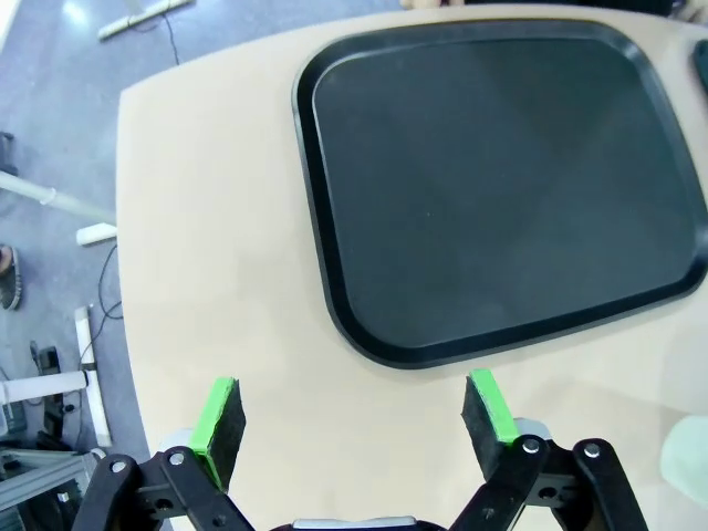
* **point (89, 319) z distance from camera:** 119.1 cm
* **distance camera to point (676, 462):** 25.0 cm
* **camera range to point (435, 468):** 27.1 cm
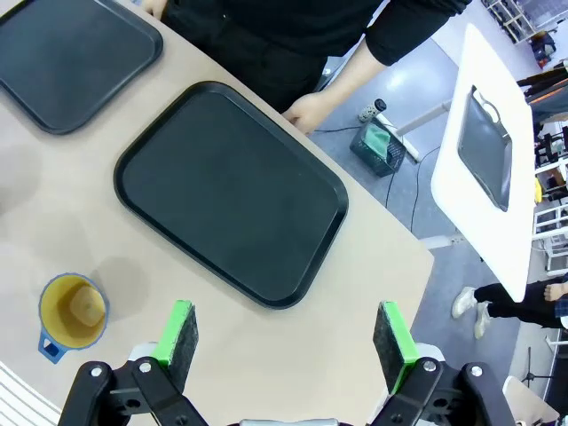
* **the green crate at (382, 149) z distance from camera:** 179.5 cm
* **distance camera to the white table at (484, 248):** 78.9 cm
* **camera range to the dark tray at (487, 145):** 89.5 cm
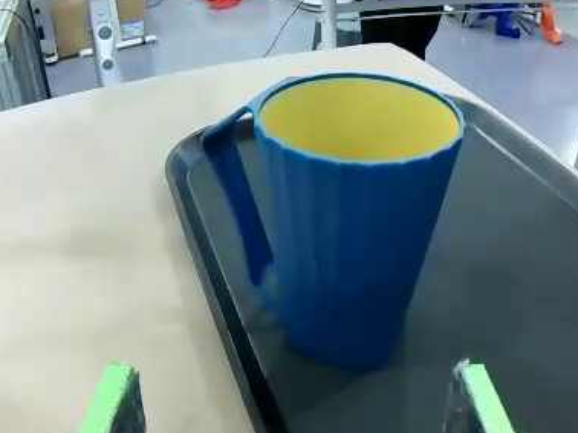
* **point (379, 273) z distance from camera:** 21.2 cm
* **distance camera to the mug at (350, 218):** 19.2 cm
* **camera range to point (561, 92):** 258.2 cm
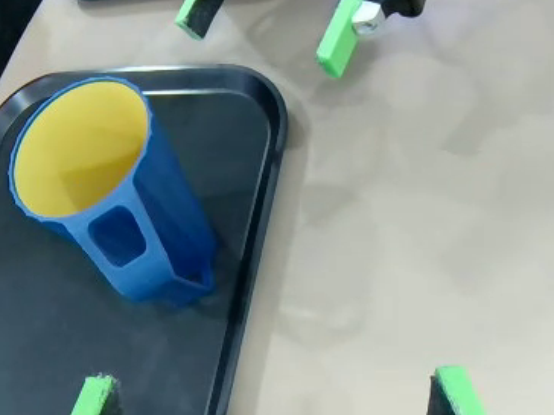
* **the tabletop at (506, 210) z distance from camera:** 30.9 cm
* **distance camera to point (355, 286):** 31.0 cm
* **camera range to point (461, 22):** 37.8 cm
